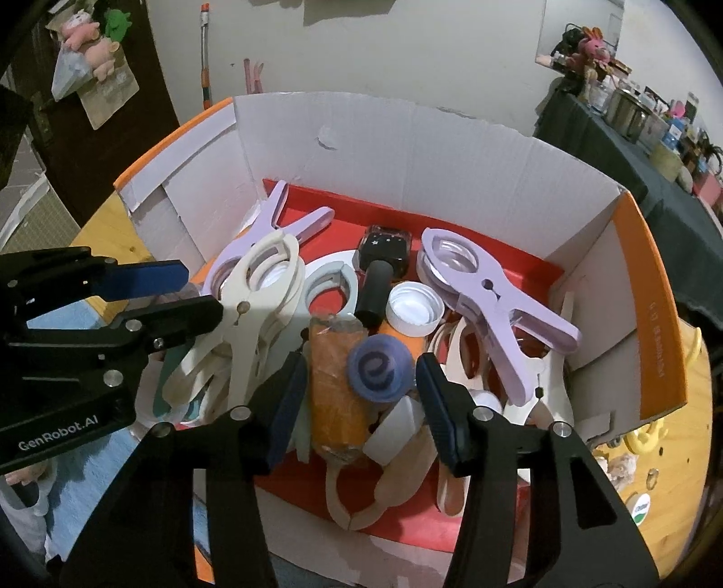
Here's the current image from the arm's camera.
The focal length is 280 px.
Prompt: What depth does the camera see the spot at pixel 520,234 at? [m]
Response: about 0.166 meters

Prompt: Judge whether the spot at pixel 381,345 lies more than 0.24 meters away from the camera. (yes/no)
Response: no

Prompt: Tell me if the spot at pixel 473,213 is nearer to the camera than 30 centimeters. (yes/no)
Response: yes

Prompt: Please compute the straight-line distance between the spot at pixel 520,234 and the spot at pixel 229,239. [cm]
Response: about 22.6 centimeters

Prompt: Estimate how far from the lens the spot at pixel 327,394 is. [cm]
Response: about 11.4 centimeters

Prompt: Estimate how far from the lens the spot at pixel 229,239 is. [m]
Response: about 0.217 meters

